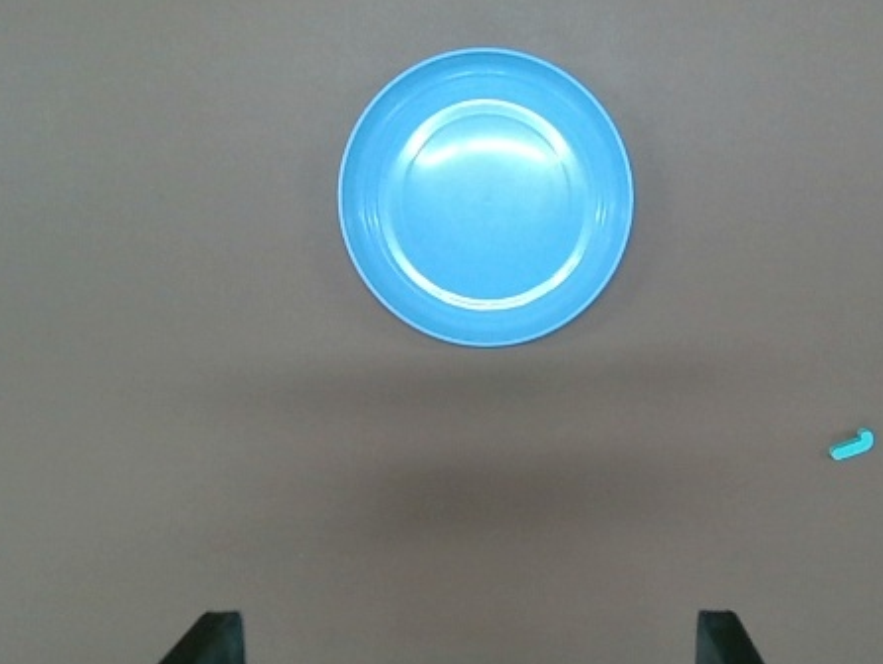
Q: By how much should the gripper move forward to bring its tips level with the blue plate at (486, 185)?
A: about 378 millimetres
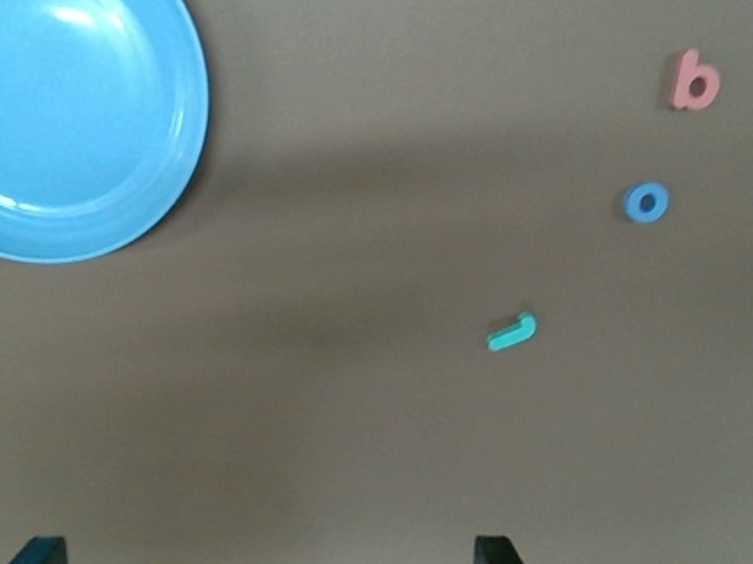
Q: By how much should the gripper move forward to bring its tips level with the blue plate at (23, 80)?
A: about 236 millimetres
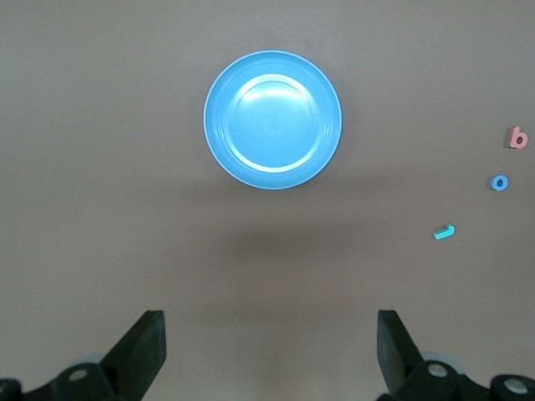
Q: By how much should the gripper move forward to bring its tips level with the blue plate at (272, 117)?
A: about 380 millimetres
